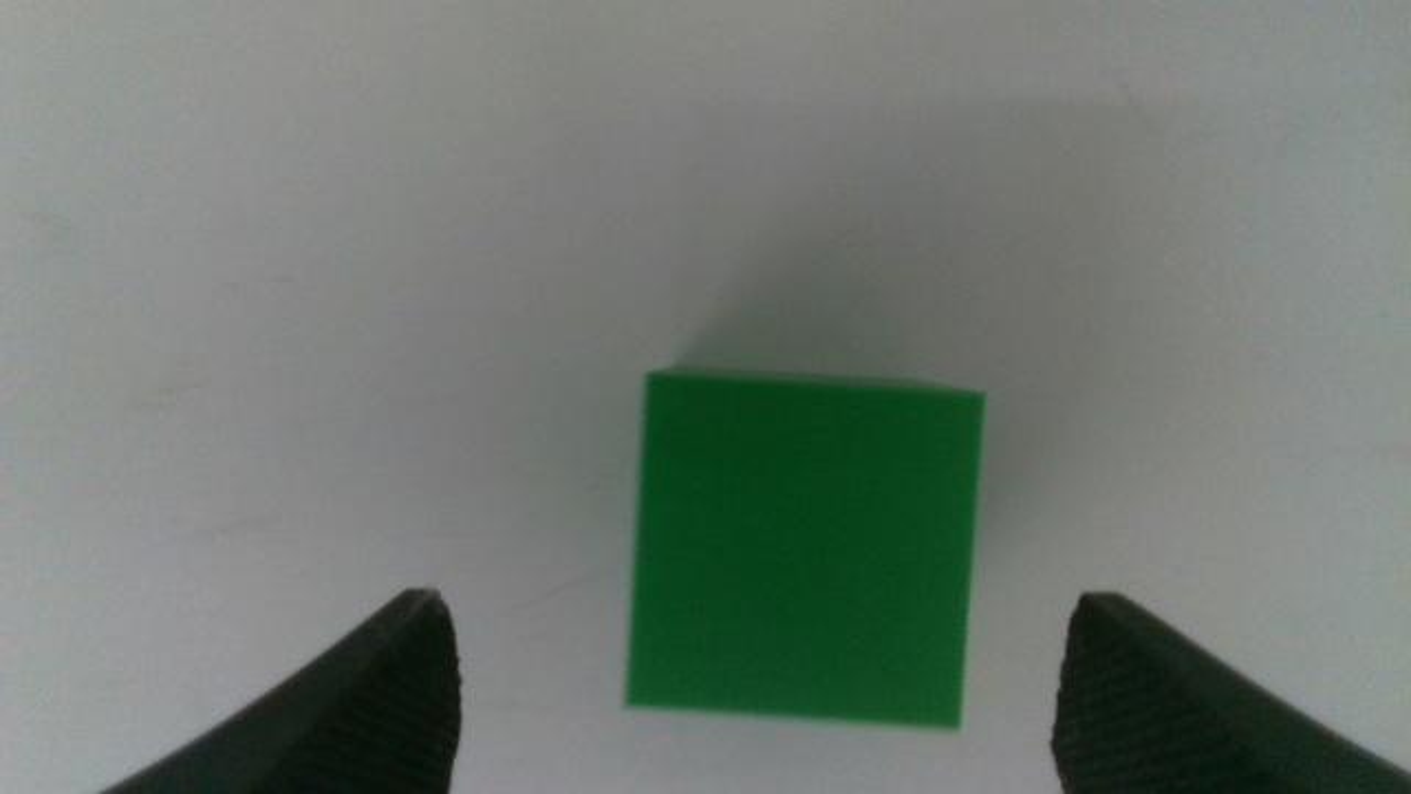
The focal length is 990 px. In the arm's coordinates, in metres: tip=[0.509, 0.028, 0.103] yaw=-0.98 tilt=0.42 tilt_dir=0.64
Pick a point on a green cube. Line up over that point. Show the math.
Green cube: at (801, 596)
Spot straight below the gripper: (748, 640)
Error right in the picture ≈ 0.008 m
Error up in the picture ≈ 0.007 m
Picture right, in the arm's axes = (cos(yaw), sin(yaw)) = (cos(-0.98), sin(-0.98)) = (0.557, -0.830)
Picture up, in the arm's axes = (-sin(yaw), cos(yaw)) = (0.830, 0.557)
Move = error right × picture right + error up × picture up = 0.008 × (0.557, -0.830) + 0.007 × (0.830, 0.557) = (0.010, -0.003) m
New position = tip + move = (0.509, 0.028) + (0.010, -0.003) = (0.519, 0.025) m
Length of the move = √(0.010² + (-0.003)²) = 0.010 m
Lined up to begin with (within 0.02 m)? 0.010 < 0.02, so yes
